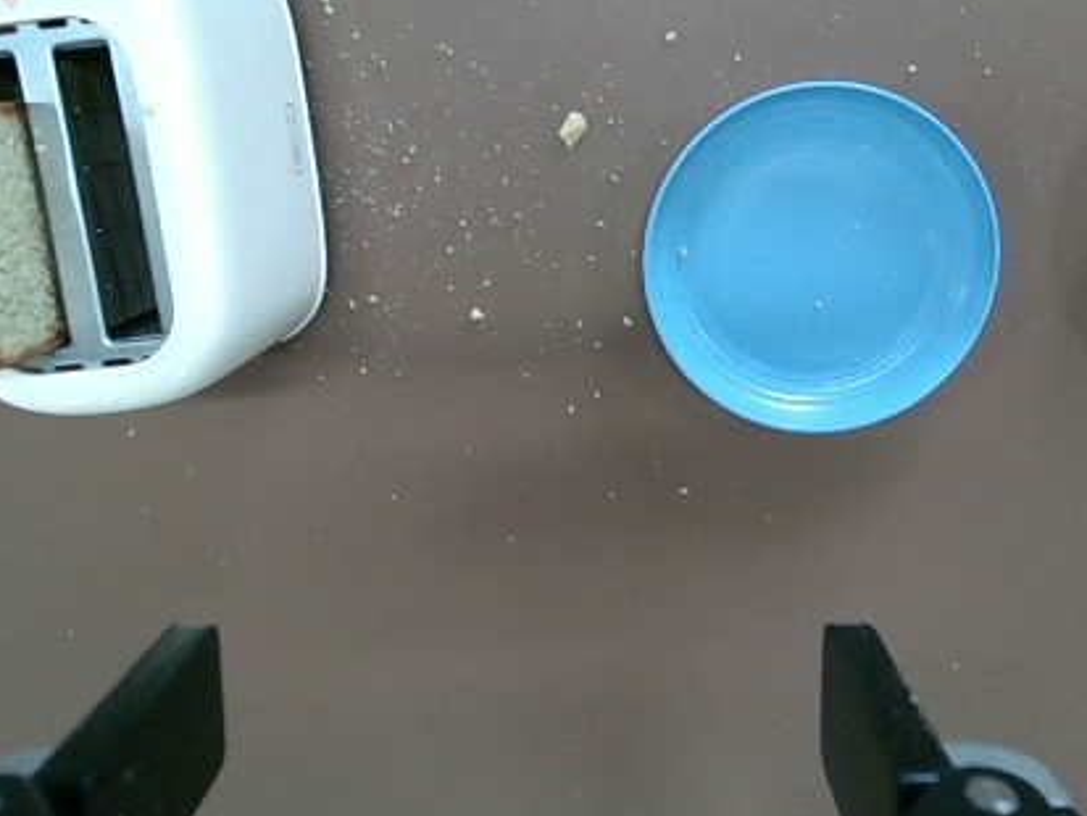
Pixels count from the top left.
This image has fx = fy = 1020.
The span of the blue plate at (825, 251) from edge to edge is 19.4 centimeters.
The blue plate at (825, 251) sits 58.0 centimeters from the camera.
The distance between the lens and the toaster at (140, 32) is 41.9 centimeters.
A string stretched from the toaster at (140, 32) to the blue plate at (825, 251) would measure 36.8 centimeters.
